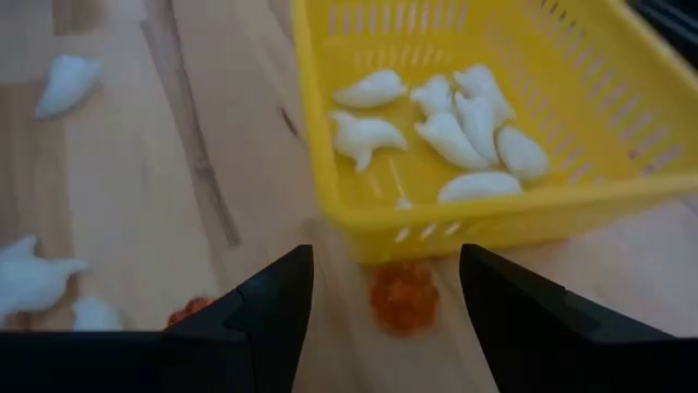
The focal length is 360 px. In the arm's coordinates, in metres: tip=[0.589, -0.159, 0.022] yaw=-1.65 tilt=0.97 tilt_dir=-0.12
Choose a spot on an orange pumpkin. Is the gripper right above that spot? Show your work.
Orange pumpkin: pixel (404, 297)
Going straight down, the gripper lands at: (386, 258)
Offset right in the image ≈ 0.008 m
Offset up in the image ≈ -0.007 m
Image right, in the arm's axes = (cos(yaw), sin(yaw)) = (cos(-1.65), sin(-1.65)) = (-0.079, -0.997)
Image up, in the arm's axes = (-sin(yaw), cos(yaw)) = (0.997, -0.079)
Move = offset right × image right + offset up × image up = 0.008 × (-0.079, -0.997) + (-0.007) × (0.997, -0.079) = (-0.008, -0.007) m
Goal = tip + move = (0.589, -0.159) + (-0.008, -0.007) = (0.581, -0.166) m
Distance to move = √((-0.008)² + (-0.007)²) = 0.011 m
Lined up (within 0.02 m)? 0.011 < 0.02, so yes
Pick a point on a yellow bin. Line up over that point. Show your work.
Yellow bin: pixel (611, 98)
Going straight down, the gripper lands at: (386, 258)
Offset right in the image ≈ 0.079 m
Offset up in the image ≈ 0.051 m
Image right, in the arm's axes = (cos(yaw), sin(yaw)) = (cos(-1.65), sin(-1.65)) = (-0.079, -0.997)
Image up, in the arm's axes = (-sin(yaw), cos(yaw)) = (0.997, -0.079)
Move = offset right × image right + offset up × image up = 0.079 × (-0.079, -0.997) + 0.051 × (0.997, -0.079) = (0.045, -0.083) m
Goal = tip + move = (0.589, -0.159) + (0.045, -0.083) = (0.634, -0.242) m
Distance to move = √(0.045² + (-0.083)²) = 0.094 m
Lined up before moving (within 0.02 m)? 0.094 ≥ 0.02, so no
